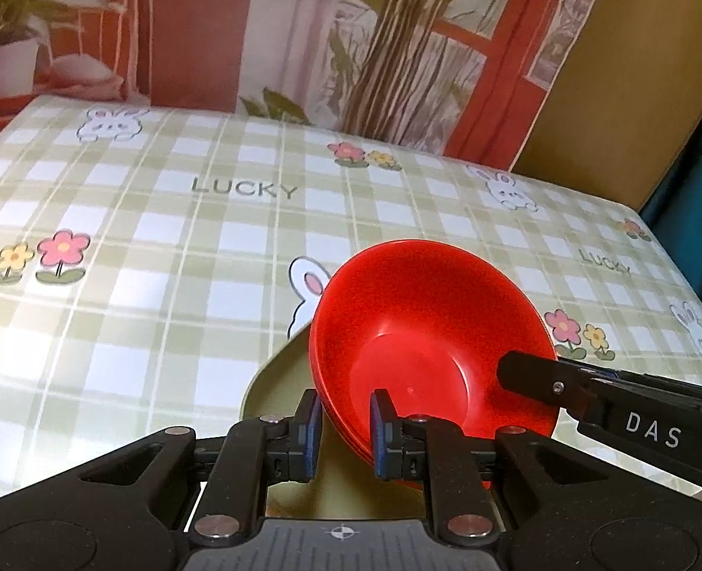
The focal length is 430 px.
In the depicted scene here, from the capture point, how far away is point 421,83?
46.3cm

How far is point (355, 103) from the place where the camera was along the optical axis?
0.482 meters

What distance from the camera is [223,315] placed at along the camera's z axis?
25.1 cm

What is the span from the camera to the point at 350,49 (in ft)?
1.394

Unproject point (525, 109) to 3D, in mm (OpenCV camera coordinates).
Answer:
(225, -226, 486)

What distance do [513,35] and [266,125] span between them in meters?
0.304

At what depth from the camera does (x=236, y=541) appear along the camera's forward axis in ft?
0.181

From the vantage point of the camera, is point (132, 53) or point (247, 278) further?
point (132, 53)

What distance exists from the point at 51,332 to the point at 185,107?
0.351 metres

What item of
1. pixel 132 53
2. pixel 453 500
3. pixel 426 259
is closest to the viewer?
pixel 453 500

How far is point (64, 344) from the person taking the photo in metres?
0.204

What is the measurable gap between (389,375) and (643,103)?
57.4 centimetres

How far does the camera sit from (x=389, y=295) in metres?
0.211

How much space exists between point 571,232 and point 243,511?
19.41 inches

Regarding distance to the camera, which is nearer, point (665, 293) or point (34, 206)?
point (34, 206)

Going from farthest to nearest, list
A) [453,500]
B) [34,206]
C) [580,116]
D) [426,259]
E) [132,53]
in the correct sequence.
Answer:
[580,116], [132,53], [34,206], [426,259], [453,500]

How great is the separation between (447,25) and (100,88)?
40.8 cm

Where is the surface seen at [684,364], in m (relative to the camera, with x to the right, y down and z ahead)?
(0.361, 0.084, 0.355)

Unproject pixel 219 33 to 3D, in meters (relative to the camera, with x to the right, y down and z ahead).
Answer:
(-0.141, -0.272, 0.390)

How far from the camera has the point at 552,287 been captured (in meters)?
0.371

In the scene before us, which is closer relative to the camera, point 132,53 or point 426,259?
point 426,259

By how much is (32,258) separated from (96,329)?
0.272 ft

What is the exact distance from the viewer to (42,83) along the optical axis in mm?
373
